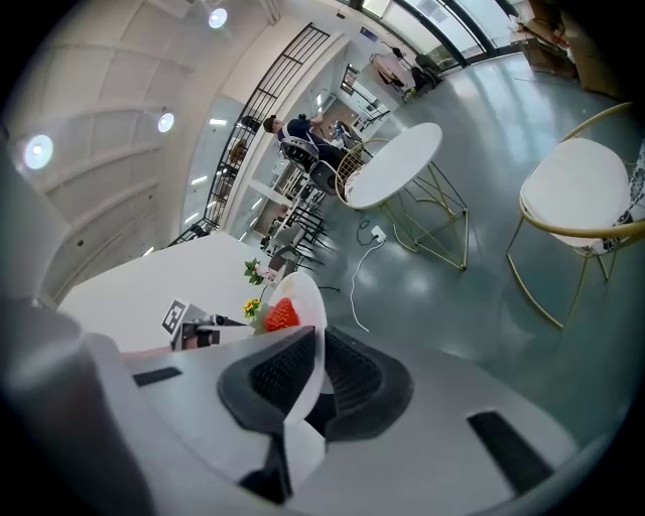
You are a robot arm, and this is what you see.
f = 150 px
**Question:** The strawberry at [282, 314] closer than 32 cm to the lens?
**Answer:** Yep

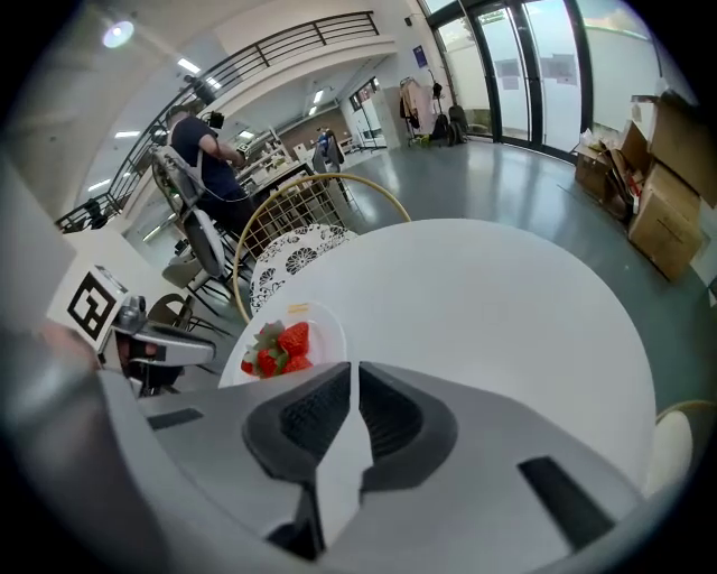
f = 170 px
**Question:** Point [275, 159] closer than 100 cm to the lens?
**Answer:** Nope

